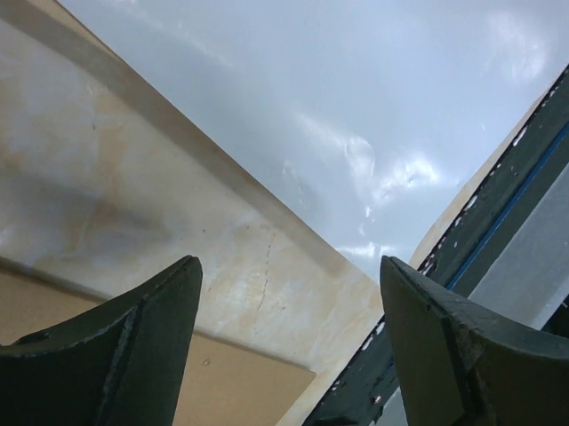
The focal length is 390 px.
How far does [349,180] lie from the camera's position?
7.65 inches

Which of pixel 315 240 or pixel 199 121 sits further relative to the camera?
pixel 315 240

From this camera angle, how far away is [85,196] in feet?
0.432

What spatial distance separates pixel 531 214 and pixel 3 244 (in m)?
0.424

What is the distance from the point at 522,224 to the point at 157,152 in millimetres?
370

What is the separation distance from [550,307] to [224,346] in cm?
67.7

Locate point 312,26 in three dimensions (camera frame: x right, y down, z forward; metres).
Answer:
(0.011, -0.072, 0.148)

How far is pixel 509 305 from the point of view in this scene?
0.489m

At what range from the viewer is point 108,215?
13.9 centimetres

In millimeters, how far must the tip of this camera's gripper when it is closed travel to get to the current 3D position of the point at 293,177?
45

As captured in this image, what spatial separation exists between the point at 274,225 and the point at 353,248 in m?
0.048

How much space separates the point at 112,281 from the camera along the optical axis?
153 mm

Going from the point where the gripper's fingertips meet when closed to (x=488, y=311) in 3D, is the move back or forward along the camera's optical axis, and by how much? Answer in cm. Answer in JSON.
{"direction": "back", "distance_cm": 6.1}

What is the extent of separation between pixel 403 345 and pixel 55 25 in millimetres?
136

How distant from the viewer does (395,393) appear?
1.293ft

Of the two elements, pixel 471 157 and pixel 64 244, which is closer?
pixel 64 244

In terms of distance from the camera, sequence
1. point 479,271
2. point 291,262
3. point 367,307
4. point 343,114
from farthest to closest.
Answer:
point 479,271 > point 367,307 > point 291,262 > point 343,114

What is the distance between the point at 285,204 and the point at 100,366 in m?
0.118

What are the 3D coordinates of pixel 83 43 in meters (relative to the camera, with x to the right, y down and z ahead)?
(-0.058, -0.049, 0.111)

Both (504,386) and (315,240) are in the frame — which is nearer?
(504,386)

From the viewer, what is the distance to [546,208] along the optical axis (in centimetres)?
39.6

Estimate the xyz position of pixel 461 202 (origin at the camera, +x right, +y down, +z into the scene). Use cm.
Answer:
(13.8, -0.8, 29.7)

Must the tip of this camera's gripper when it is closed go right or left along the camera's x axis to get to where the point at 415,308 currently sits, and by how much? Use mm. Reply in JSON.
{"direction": "right", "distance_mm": 34}

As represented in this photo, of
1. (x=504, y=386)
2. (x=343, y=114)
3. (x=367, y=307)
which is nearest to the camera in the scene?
(x=504, y=386)

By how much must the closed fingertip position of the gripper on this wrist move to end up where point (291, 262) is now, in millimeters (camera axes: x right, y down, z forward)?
(2, 8, 62)

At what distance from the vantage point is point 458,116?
0.220m

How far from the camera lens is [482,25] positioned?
200 millimetres
